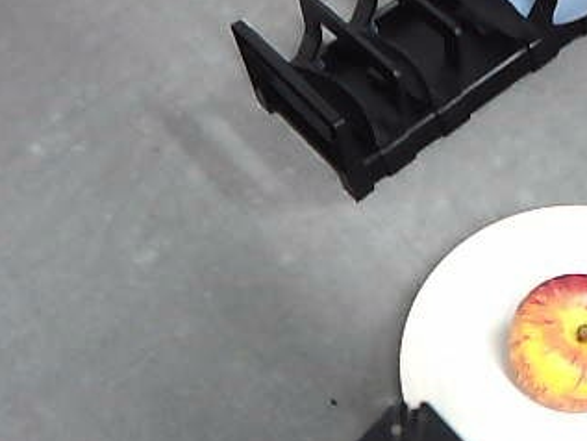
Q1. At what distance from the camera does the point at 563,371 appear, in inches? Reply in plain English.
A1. The point at 563,371 is at a depth of 17.0 in.

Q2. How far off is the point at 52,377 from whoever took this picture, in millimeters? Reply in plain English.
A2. In camera coordinates, the point at 52,377 has a depth of 542 mm.

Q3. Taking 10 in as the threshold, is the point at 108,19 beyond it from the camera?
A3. Yes.

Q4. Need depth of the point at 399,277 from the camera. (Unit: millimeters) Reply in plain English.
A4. The estimated depth of the point at 399,277 from the camera is 528 mm.

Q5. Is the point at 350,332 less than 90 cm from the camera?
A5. Yes.

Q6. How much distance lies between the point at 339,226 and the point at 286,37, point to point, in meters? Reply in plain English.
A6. The vector from the point at 339,226 to the point at 286,37 has a length of 0.185 m.

